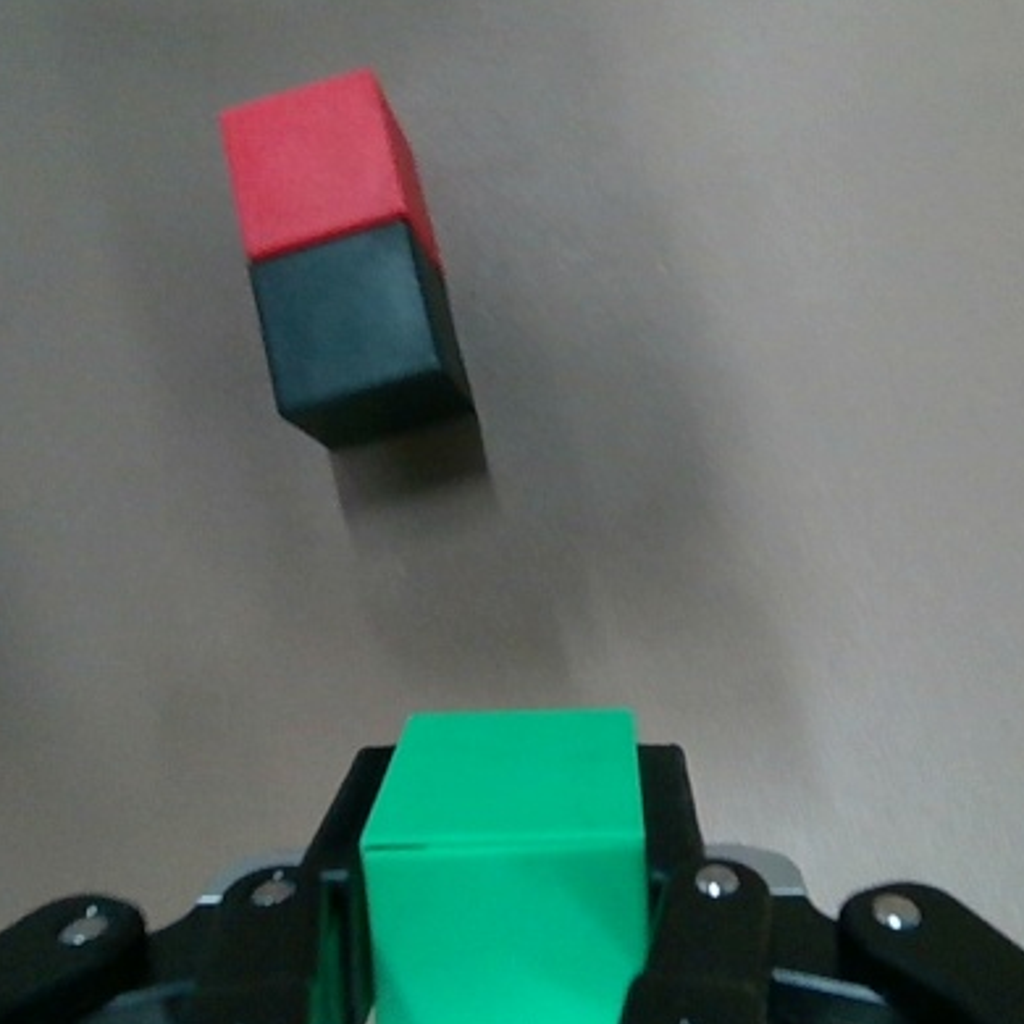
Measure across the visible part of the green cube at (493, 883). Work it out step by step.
Physical span ≈ 3.2 cm
Edges: (368, 883), (644, 883)
Span in pixels = 644 − 368 = 276 px
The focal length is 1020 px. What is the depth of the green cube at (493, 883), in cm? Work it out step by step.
Depth = focal length × physical span ÷ span in pixels = 1020 × 3.2 ÷ 276 = 11.8 cm
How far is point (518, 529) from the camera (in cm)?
22.9
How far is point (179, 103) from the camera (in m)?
0.254
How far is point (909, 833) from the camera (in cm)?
21.2
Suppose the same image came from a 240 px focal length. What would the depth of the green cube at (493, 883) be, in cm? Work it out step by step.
Depth = focal length × physical span ÷ span in pixels = 240 × 3.2 ÷ 276 = 2.8 cm
